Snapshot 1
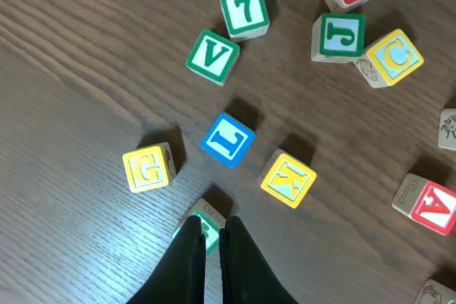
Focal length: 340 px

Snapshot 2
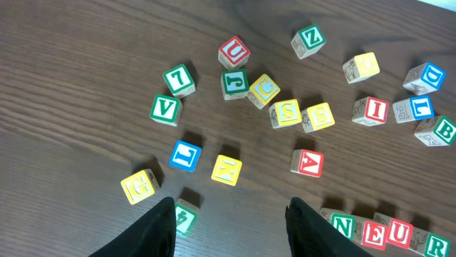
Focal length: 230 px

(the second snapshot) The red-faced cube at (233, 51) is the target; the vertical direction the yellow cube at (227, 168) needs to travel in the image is up.
